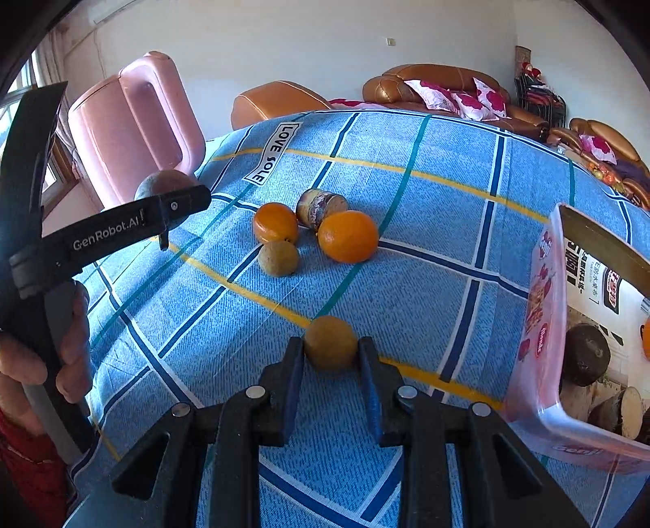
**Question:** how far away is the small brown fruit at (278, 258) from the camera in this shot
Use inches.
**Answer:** About 6.4 in.

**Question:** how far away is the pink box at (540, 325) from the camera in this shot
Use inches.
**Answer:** About 3.4 in.

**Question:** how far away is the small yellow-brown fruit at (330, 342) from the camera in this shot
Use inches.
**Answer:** About 4.2 in.

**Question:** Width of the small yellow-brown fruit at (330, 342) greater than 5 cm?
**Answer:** no

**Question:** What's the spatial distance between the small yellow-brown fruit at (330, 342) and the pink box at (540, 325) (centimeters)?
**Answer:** roughly 10.4 cm

